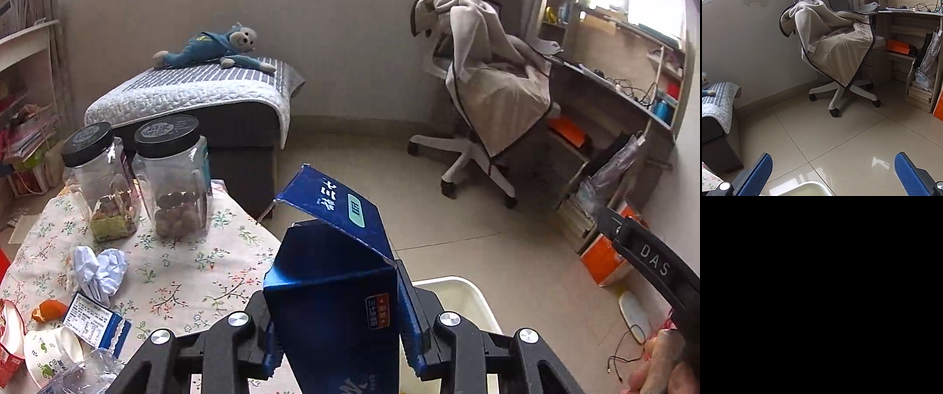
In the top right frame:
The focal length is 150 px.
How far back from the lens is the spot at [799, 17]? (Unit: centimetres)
Depth: 74.5 centimetres.
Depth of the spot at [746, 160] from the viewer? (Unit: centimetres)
It's roughly 72.7 centimetres from the lens.
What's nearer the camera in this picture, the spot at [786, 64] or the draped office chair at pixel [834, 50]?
Closer: the draped office chair at pixel [834, 50]
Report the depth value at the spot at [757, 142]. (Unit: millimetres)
Maybe 858 millimetres.
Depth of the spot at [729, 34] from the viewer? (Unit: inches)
Estimated at 35.6 inches.
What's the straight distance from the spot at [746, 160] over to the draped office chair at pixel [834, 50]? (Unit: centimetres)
I get 76.5 centimetres.
